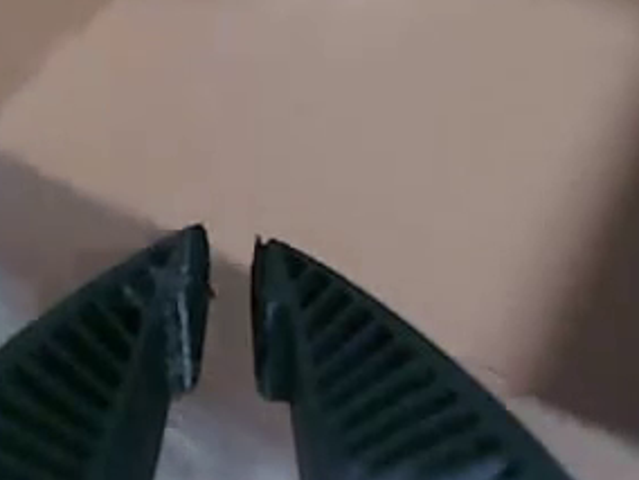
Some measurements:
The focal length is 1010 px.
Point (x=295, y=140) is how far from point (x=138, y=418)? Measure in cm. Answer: About 15.1 centimetres.
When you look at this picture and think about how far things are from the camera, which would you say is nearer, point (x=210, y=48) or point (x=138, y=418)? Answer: Point (x=138, y=418).
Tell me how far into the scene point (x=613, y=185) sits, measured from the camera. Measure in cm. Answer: About 25.5 centimetres.
